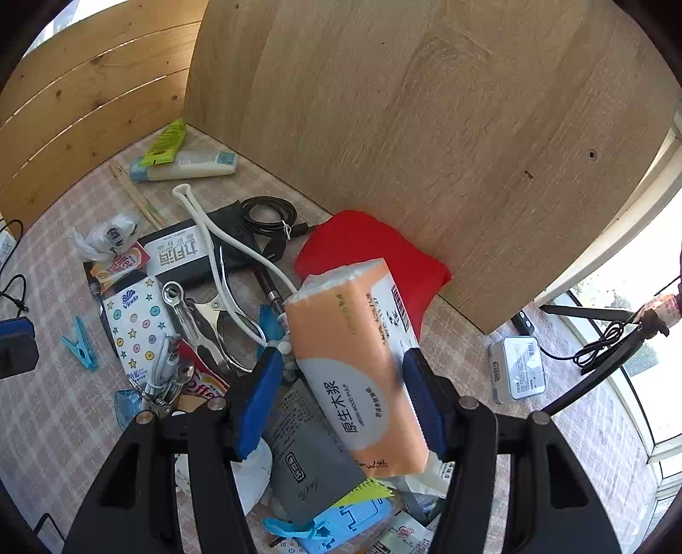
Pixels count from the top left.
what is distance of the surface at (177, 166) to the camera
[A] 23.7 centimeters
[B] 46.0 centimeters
A
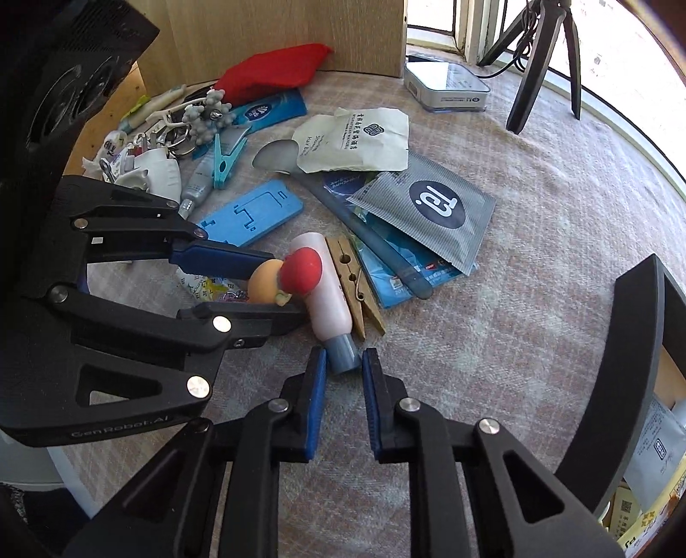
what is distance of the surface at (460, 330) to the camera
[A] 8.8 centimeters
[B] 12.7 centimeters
B
